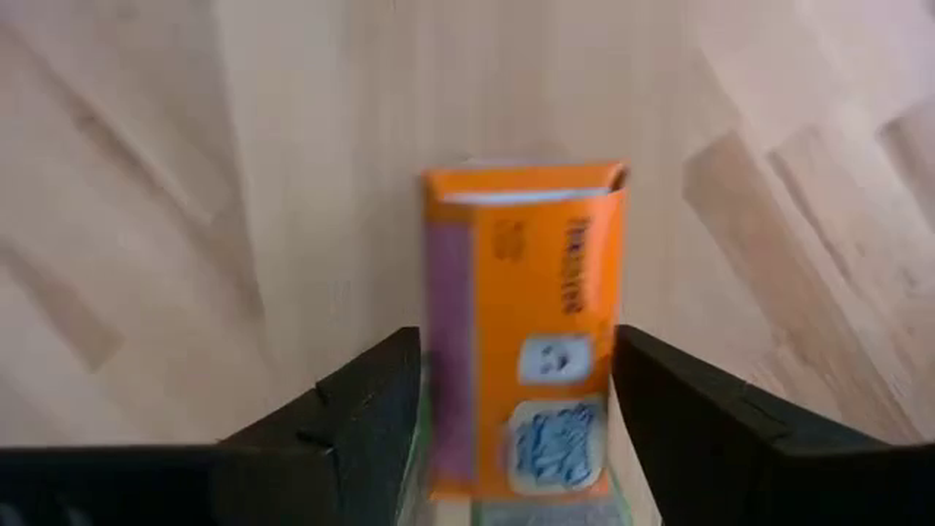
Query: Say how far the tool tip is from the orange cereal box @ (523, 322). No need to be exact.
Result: 2 centimeters
